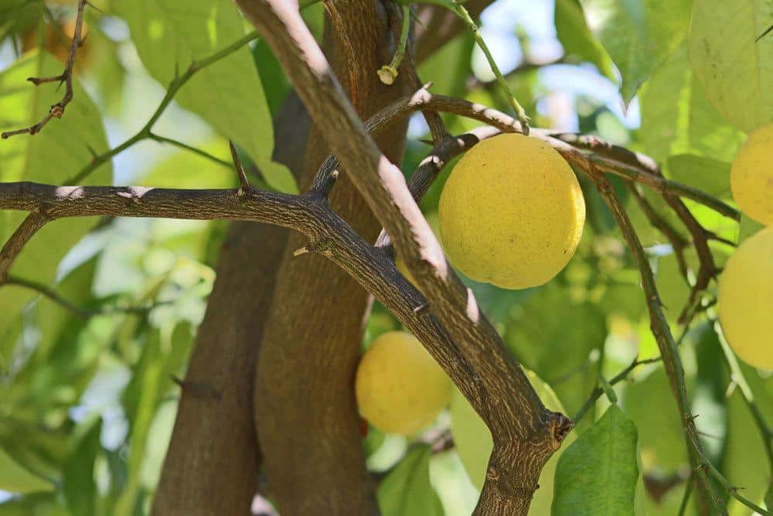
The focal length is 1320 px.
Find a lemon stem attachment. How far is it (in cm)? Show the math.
Pixel: (399, 53)
Edge pixels: (386, 83), (410, 8)
Apparent size = sqrt((410 - 386)**2 + (83 - 8)**2) = 79 px
Physical size ~ 3.5 cm
Distance = focal length * physical size / apparent size = 1320 * 3.5 / 79 = 58.5 cm
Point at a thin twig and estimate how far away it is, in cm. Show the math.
Pixel: (161, 108)
Edge pixels: (64, 182), (253, 31)
Apparent size = sqrt((253 - 64)**2 + (182 - 31)**2) = 242 px
Physical size ~ 13.4 cm
Distance = focal length * physical size / apparent size = 1320 * 13.4 / 242 = 73.1 cm
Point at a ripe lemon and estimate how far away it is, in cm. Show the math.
Pixel: (511, 213)
Edge pixels: (505, 287), (519, 135)
Apparent size = sqrt((519 - 505)**2 + (287 - 135)**2) = 153 px
Physical size ~ 7.0 cm
Distance = focal length * physical size / apparent size = 1320 * 7.0 / 153 = 60.4 cm
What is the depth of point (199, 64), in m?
0.73
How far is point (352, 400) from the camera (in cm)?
83.7
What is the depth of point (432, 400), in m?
0.82
